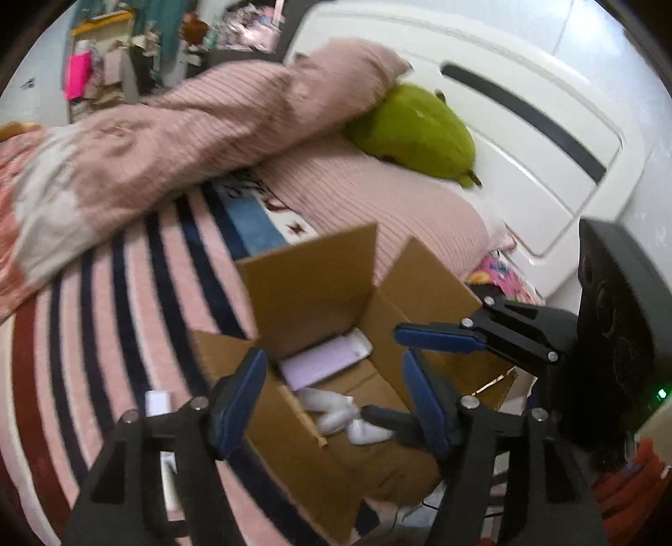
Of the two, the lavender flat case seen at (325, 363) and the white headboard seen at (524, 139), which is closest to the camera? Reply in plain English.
Measured from the camera, the closer of the lavender flat case seen at (325, 363) and the white headboard seen at (524, 139) is the lavender flat case.
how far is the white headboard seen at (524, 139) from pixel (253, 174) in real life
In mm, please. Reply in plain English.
The distance of pixel (253, 174) from the white headboard seen at (524, 139) is about 665 millimeters.
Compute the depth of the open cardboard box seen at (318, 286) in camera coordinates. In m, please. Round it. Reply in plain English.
The camera sees the open cardboard box seen at (318, 286) at a depth of 0.22 meters.
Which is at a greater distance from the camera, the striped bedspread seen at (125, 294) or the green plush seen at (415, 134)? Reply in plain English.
Of the striped bedspread seen at (125, 294) and the green plush seen at (415, 134), the one sitting further away is the green plush.
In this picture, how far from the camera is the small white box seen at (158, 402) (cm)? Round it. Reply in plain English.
Looking through the camera, the small white box seen at (158, 402) is about 21 centimeters away.
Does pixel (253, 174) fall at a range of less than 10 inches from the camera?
No
